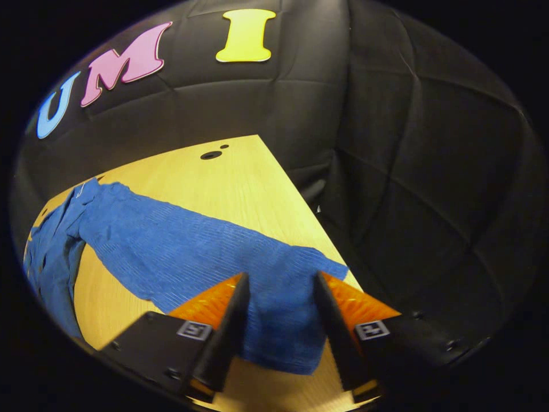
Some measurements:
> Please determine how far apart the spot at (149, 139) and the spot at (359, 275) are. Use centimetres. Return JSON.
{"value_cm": 96.8}
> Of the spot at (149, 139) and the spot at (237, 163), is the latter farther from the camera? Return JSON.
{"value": false}
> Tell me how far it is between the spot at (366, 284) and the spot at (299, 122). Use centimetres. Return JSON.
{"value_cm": 74.6}
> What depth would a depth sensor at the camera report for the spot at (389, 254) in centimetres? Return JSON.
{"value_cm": 52.4}
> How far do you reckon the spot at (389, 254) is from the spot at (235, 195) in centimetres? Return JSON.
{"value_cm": 56.6}
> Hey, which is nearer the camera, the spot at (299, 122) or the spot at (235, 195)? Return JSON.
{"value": "spot at (235, 195)"}
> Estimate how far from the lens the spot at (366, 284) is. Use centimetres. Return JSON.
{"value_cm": 60.2}
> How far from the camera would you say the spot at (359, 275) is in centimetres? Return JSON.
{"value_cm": 63.7}
